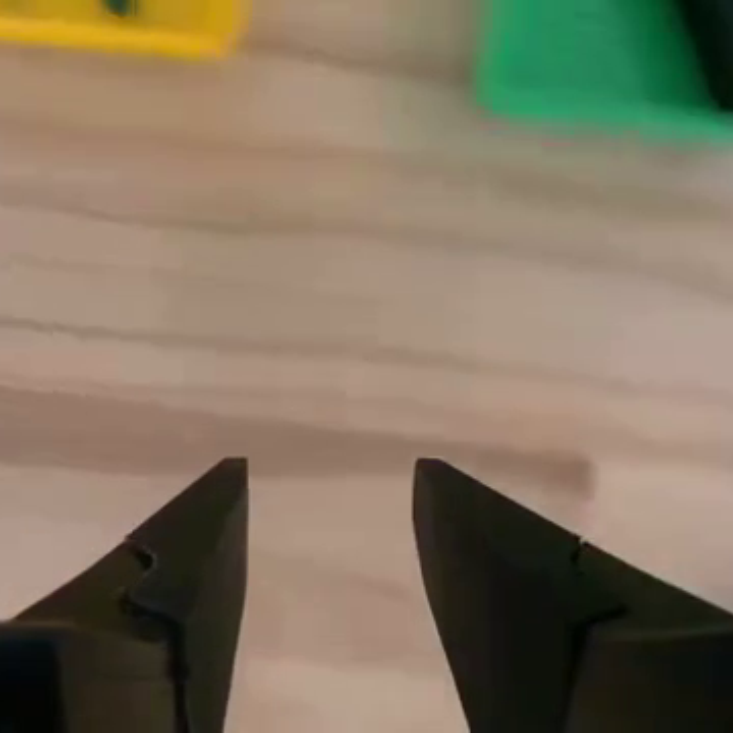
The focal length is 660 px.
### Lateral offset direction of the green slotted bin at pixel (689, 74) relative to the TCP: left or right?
right

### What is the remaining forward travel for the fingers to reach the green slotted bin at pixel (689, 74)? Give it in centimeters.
12.4 cm

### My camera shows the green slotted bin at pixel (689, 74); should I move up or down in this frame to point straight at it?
up

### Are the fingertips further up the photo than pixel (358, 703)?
yes

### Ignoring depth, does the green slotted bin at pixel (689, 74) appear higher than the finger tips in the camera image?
yes

